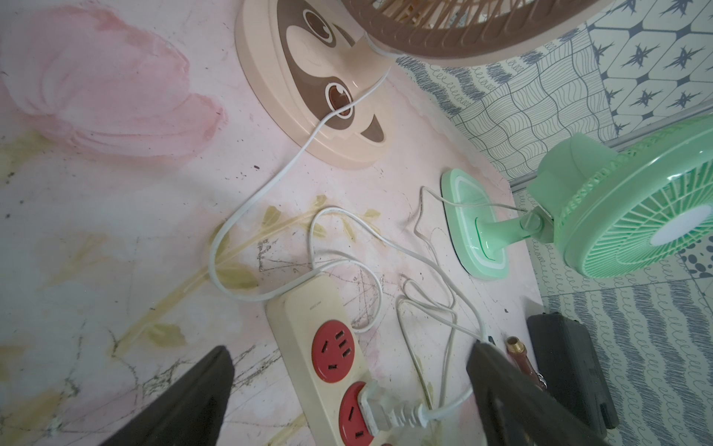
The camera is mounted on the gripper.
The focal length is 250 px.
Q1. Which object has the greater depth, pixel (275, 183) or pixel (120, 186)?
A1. pixel (275, 183)

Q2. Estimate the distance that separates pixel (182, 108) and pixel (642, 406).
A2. approx. 93.4 centimeters

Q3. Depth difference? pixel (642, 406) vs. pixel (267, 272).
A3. approx. 33.5 centimeters

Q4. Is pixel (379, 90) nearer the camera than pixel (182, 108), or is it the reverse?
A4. pixel (182, 108)

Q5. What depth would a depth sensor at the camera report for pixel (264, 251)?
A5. approx. 19.7 centimeters

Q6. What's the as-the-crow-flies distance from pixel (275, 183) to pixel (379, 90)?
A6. approx. 22.3 centimeters

